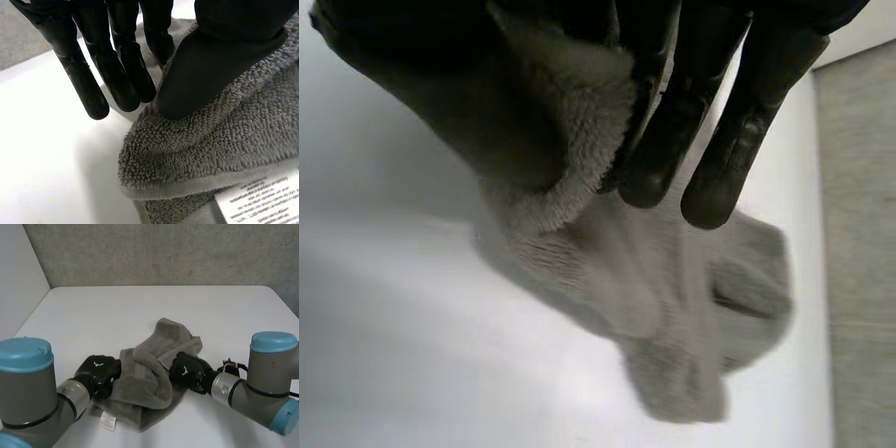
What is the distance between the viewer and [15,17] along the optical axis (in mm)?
560

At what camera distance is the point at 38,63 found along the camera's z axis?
57.6 centimetres

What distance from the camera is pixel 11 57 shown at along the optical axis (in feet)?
1.941

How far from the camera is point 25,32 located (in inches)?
23.10

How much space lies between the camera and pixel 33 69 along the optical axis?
54.5cm

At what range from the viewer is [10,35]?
0.569m

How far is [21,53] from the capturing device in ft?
1.979
